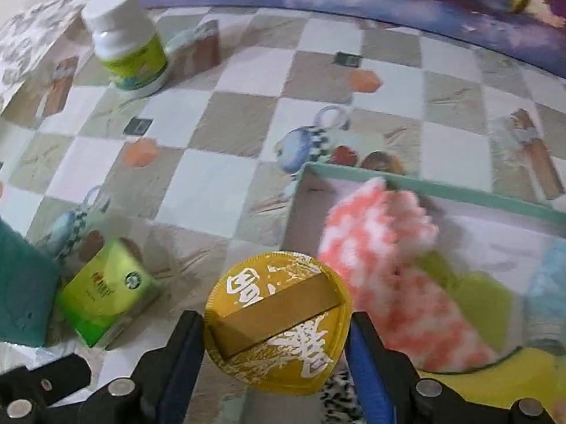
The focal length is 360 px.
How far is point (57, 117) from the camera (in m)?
0.325
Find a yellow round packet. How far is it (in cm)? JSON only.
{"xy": [294, 362], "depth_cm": 10.9}
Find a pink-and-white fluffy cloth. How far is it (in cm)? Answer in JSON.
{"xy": [375, 233], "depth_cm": 18.6}
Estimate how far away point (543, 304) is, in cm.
18.6
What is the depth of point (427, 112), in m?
0.278
